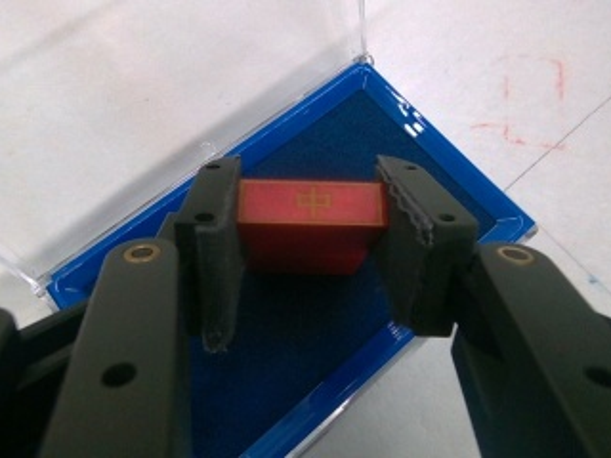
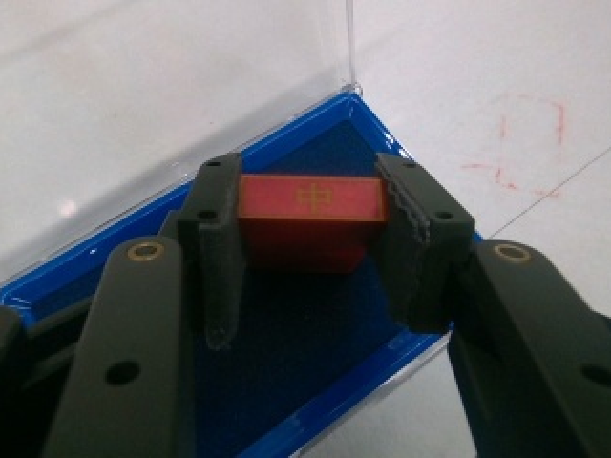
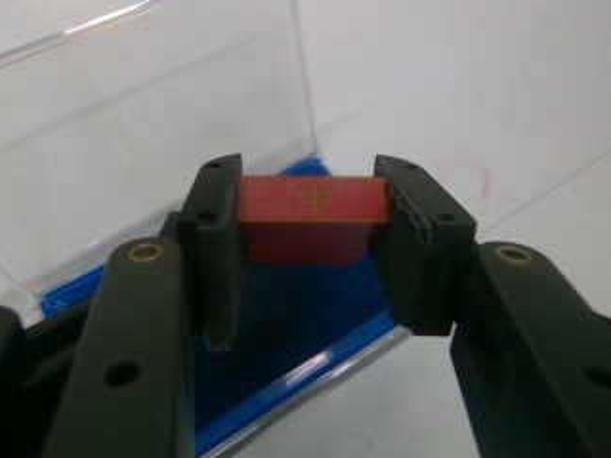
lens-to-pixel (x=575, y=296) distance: 0.07 m
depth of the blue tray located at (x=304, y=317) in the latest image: 0.16 m
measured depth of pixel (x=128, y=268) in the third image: 0.07 m
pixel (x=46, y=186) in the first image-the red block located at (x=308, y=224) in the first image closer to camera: the red block located at (x=308, y=224) in the first image
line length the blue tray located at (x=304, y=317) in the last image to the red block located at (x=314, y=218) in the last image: 0.08 m
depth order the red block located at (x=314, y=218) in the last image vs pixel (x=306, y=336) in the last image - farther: pixel (x=306, y=336) in the last image
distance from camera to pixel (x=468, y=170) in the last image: 0.22 m
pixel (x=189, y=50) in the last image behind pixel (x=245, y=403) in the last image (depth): 0.09 m
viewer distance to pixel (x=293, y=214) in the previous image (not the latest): 0.10 m
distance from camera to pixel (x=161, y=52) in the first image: 0.17 m
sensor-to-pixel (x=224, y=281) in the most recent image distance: 0.08 m
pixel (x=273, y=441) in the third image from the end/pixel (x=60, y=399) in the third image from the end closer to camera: pixel (x=60, y=399) in the third image from the end
